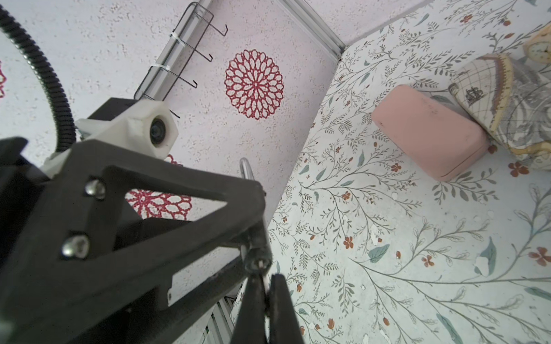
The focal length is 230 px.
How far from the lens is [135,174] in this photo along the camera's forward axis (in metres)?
0.088

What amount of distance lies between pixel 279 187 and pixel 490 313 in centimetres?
48.4

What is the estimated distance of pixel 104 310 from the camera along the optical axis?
0.066 m

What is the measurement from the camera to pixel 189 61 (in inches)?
20.17

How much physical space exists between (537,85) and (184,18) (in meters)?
0.566

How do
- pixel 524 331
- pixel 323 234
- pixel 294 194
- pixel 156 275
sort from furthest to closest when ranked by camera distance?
pixel 294 194
pixel 323 234
pixel 524 331
pixel 156 275

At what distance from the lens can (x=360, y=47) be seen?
570 millimetres

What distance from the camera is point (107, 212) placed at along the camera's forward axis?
3.32 inches

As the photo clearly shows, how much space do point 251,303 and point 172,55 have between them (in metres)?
0.521

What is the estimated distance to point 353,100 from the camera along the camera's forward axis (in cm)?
50.0

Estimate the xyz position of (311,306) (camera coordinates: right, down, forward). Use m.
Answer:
(0.055, 0.191, 0.364)

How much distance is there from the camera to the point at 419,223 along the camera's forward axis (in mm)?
290

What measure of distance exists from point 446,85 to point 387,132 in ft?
0.337

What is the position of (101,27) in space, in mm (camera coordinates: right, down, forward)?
(-348, -272, 431)

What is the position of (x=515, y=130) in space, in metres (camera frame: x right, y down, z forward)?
(0.223, -0.037, 0.219)

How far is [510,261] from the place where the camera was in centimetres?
21.6

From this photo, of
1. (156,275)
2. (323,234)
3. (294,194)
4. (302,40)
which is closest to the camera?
(156,275)

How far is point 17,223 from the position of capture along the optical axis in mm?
67

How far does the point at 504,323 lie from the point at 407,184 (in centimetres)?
15.6

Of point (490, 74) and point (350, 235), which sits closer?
point (490, 74)

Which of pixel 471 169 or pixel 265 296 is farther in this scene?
pixel 471 169

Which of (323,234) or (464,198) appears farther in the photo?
(323,234)
